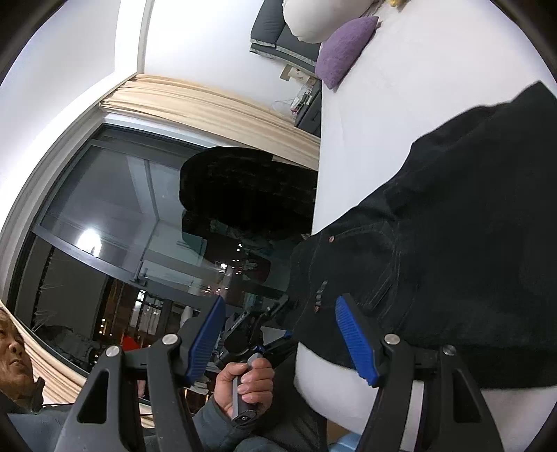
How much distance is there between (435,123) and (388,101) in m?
0.158

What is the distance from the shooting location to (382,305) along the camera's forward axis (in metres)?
0.182

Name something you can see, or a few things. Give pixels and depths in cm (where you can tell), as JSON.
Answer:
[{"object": "dark window", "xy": [122, 226]}, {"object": "pants", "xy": [453, 236], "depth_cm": 12.7}]

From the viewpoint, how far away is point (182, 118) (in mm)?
1375

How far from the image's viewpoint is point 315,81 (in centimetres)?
144.9

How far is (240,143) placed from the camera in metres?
1.502

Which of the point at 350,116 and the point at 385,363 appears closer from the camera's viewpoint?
the point at 385,363

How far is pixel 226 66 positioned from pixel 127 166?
1.265 m

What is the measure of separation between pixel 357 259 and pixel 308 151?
160.5 centimetres

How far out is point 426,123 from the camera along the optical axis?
0.629ft

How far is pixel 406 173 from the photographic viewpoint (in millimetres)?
184

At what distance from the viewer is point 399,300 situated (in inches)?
6.49

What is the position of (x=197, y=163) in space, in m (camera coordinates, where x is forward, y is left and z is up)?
(1.114, 0.462, 0.431)

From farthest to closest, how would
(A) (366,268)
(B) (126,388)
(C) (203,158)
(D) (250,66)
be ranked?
1. (D) (250,66)
2. (C) (203,158)
3. (A) (366,268)
4. (B) (126,388)

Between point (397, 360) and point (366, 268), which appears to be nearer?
point (397, 360)

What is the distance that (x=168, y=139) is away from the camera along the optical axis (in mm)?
1498

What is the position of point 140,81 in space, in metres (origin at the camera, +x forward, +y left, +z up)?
(1.324, 1.350, 1.538)

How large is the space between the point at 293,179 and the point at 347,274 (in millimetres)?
1028
